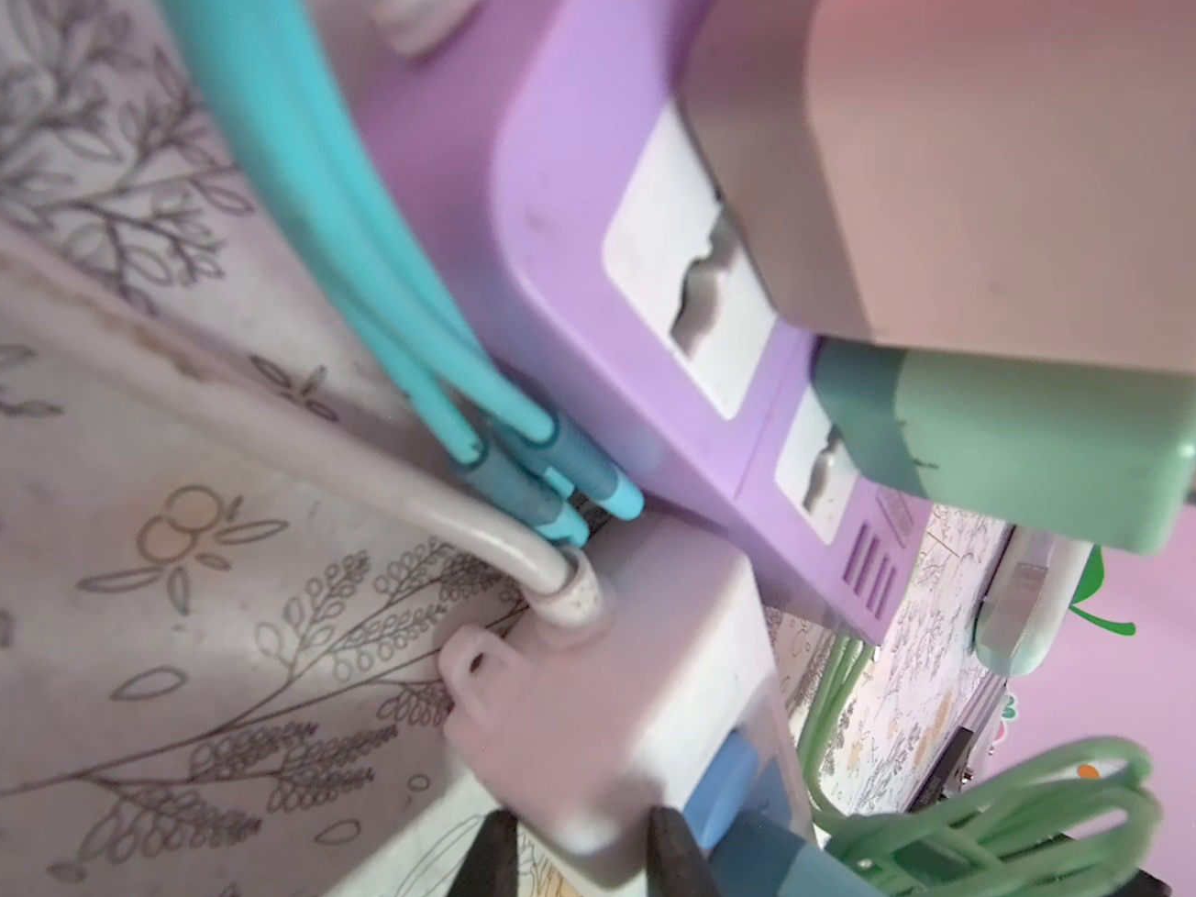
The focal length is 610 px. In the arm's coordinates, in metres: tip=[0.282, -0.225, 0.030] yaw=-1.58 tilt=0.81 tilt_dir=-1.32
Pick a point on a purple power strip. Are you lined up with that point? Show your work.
Purple power strip: at (510, 129)
Where the gripper would land if it went straight down: (579, 844)
Gap right in the image ~ -0.019 m
Gap up in the image ~ 0.087 m
Image right, in the arm's axes = (cos(yaw), sin(yaw)) = (cos(-1.58), sin(-1.58)) = (-0.009, -1.000)
Image up, in the arm's axes = (-sin(yaw), cos(yaw)) = (1.000, -0.009)
Move = gap right * image right + gap up * image up = -0.019 * (-0.009, -1.000) + 0.087 * (1.000, -0.009) = (0.087, 0.018) m
Goal = tip + move = (0.282, -0.225) + (0.087, 0.018) = (0.369, -0.207) m
Distance to move = sqrt(0.087**2 + 0.018**2) = 0.089 m
Lined up (within 0.02 m)? 0.089 >= 0.02, so no
